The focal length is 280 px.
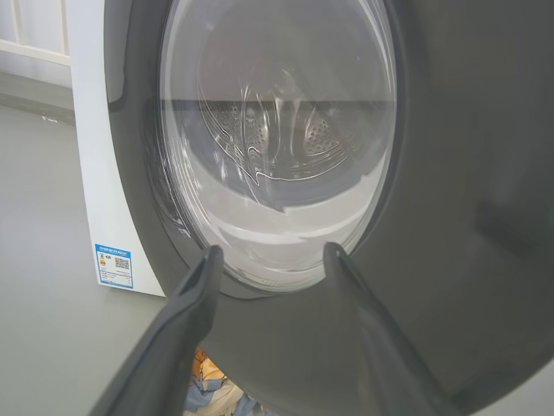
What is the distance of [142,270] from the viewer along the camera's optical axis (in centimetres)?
56.3

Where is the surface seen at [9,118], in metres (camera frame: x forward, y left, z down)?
(1.100, 1.064, -0.357)

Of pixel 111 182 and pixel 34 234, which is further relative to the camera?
pixel 34 234

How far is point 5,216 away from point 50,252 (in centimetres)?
18.6

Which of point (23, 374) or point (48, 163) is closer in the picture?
point (23, 374)

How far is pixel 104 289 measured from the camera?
1.998ft

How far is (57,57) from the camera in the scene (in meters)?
1.093

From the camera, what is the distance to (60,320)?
1.751 feet

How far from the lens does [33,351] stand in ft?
1.577

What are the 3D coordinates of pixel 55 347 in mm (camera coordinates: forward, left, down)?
(495, 388, 244)

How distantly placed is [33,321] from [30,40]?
1138 mm

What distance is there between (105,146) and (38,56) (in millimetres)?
1094

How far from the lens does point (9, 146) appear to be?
0.944 metres

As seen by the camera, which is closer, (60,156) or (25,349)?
(25,349)

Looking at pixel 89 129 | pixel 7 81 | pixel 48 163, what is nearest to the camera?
pixel 89 129

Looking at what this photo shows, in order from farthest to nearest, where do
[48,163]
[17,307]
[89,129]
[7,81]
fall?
[7,81], [48,163], [17,307], [89,129]

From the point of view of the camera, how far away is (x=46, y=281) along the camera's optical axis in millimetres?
590

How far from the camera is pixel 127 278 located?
1.897ft

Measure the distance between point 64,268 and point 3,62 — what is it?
1.199 metres

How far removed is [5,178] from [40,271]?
0.419m

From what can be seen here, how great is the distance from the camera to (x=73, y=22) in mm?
329

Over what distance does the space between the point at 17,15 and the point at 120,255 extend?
1.153m

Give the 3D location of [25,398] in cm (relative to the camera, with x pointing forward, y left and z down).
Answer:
(42.5, 38.5, 29.1)
